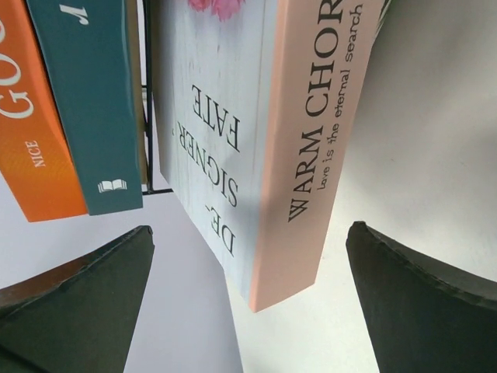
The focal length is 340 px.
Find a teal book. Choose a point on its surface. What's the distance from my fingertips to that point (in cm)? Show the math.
Where the fingertips would meet: pixel (249, 224), depth ≈ 14.9 cm
Teal book: pixel (81, 27), depth ≈ 15.6 cm
Forward = object depth - fingertip depth = 15.6 - 14.9 = 0.7 cm
Right of the fingertips ≈ -7.7 cm
Down from the fingertips ≈ -8.9 cm
Straight-line distance = √(forward² + right² + down²) = √(0.7² + (-7.7)² + (-8.9)²) = 11.8 cm
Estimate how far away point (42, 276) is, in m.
0.088
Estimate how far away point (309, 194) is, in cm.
14.3
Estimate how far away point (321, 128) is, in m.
0.127
